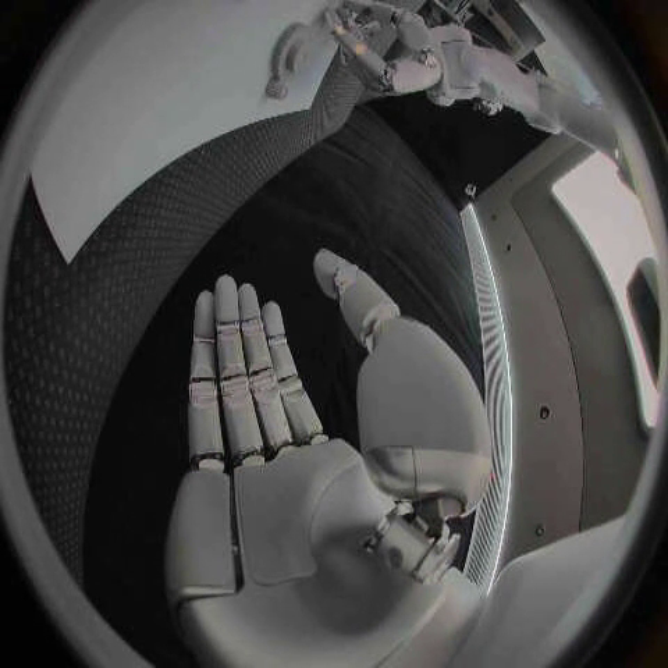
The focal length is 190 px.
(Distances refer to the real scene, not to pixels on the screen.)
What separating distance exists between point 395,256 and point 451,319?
1.947 ft

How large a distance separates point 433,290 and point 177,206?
133.2 cm

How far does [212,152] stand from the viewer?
0.127 m

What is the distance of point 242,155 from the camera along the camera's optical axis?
179 millimetres

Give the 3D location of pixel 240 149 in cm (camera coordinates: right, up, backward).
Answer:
(-10.5, 17.3, -16.6)

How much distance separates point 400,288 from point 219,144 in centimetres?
96.7

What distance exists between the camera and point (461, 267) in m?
1.560

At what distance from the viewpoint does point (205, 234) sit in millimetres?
207

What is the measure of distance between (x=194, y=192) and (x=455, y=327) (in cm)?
149.4

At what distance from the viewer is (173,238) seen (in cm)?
14.7

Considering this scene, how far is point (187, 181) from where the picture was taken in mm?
119

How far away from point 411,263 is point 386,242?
0.213 m

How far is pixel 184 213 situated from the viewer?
14.1 cm

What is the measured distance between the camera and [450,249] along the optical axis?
1516 mm

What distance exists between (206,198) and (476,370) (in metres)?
1.752

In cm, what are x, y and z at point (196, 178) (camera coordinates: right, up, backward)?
(-12.6, 11.8, -12.9)

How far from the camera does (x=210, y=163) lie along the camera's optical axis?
13.5cm

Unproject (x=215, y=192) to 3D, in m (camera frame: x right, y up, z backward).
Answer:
(-0.133, 0.131, -0.172)
